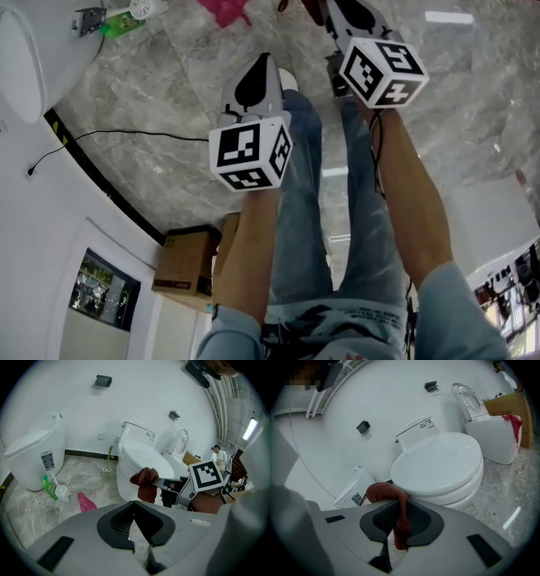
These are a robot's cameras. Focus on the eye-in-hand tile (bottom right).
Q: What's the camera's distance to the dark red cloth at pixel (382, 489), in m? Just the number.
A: 0.103
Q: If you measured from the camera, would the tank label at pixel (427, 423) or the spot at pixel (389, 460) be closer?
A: tank label at pixel (427, 423)
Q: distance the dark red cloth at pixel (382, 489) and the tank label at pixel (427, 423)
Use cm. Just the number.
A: 58.5
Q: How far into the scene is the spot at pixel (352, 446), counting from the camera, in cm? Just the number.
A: 93.8
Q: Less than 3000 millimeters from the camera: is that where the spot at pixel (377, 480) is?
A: Yes.
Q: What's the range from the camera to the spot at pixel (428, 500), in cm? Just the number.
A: 10.7
